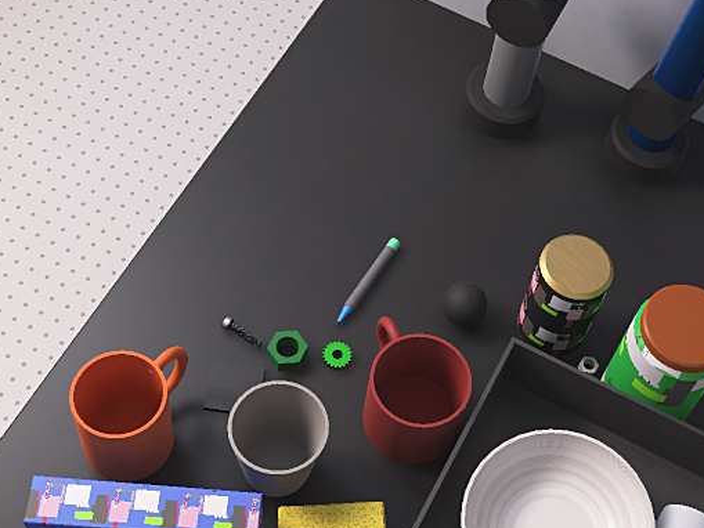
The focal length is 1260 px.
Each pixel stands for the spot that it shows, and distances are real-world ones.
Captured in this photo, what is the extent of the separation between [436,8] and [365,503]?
591 mm

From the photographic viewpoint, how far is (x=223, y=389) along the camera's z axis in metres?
1.143

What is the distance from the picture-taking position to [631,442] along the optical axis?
114.3 centimetres

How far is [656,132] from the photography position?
4.007 ft

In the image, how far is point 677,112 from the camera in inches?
46.89

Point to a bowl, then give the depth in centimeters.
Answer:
(556, 512), 107.9 centimeters

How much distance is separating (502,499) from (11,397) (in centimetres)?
119.3

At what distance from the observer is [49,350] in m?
2.111

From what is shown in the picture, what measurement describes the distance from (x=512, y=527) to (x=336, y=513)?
5.92 inches

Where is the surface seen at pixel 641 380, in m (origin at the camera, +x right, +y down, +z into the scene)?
(0.246, 0.100, 1.068)

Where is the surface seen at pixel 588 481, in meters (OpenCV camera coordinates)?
(0.204, 0.188, 1.083)

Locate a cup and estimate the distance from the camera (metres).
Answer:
(278,436), 1.125 metres

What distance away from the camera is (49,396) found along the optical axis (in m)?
1.136

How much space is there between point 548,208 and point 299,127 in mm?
268

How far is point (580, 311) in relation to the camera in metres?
1.103

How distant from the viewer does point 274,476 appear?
1026 millimetres

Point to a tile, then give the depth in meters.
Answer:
(230, 384), 1.145 meters

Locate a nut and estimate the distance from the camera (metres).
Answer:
(286, 340), 1.167 metres
